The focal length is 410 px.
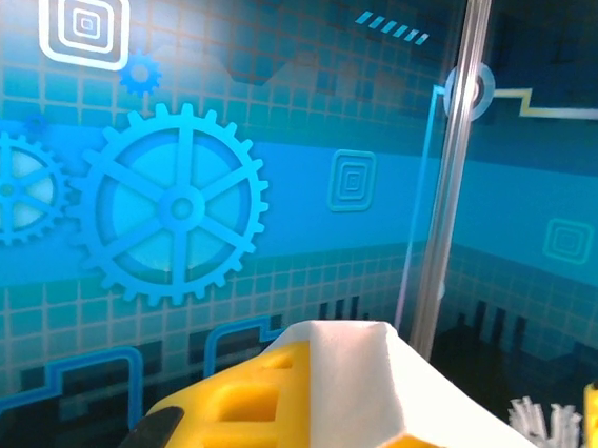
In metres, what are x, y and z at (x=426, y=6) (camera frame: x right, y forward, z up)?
(0.248, 0.775, 0.422)

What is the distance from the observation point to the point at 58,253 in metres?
0.505

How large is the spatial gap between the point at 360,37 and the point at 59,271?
0.588m

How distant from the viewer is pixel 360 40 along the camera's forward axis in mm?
701

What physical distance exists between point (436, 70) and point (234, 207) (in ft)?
1.706

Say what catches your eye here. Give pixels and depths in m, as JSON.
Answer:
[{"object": "sheet", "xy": [391, 393], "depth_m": 0.068}]

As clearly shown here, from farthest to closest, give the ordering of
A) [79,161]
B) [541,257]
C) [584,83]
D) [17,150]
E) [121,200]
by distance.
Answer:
[541,257] > [584,83] > [121,200] > [79,161] > [17,150]

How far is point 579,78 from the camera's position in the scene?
705 mm

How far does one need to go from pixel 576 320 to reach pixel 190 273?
2.264 feet

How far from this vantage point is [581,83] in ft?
2.306

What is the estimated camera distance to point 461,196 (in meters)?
0.903

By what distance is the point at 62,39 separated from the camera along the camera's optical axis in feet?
1.485

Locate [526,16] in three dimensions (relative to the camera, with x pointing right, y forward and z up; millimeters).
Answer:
(440, 766, 401)

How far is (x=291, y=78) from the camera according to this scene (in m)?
0.641

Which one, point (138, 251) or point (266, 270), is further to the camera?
point (266, 270)

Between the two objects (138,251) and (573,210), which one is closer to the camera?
(138,251)

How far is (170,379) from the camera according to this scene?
0.635 metres

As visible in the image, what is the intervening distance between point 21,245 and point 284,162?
37.8cm
